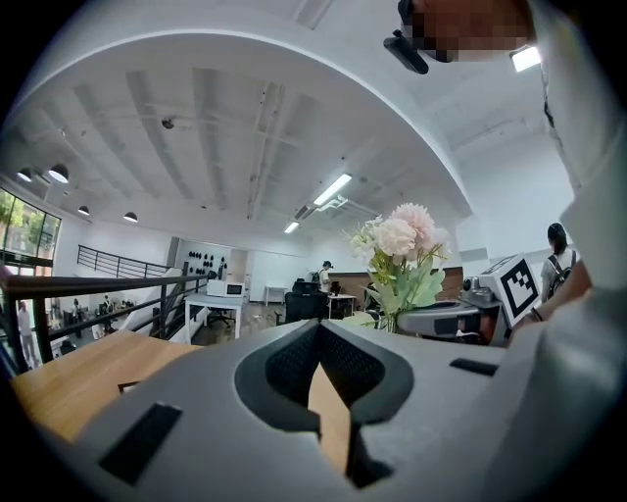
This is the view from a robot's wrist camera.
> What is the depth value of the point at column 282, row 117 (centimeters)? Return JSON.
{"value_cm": 168.9}
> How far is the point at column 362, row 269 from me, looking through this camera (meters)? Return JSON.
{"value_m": 3.694}
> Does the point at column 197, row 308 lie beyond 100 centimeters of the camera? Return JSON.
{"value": true}
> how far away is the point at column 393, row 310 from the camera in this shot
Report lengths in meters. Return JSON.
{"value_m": 0.174}
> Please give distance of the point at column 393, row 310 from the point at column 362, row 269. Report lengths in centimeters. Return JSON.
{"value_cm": 372.0}
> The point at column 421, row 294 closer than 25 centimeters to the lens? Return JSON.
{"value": true}
